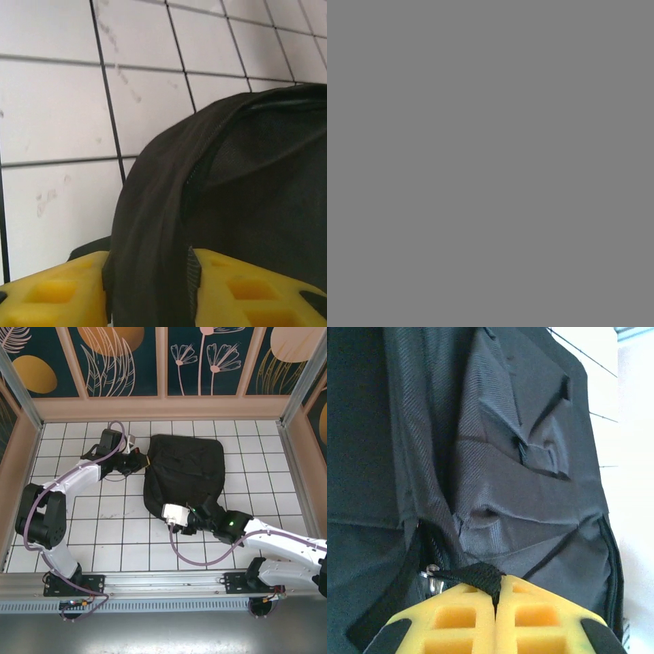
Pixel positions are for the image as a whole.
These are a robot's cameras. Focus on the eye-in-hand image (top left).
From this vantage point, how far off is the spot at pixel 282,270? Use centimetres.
22.4cm
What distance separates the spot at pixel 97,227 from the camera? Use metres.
0.218m
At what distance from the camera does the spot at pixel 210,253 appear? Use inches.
3.4in
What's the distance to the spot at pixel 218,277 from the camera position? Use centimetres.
7.0cm
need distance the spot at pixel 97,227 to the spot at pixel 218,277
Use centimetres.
16.5cm
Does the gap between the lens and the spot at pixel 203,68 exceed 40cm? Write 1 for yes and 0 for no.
0
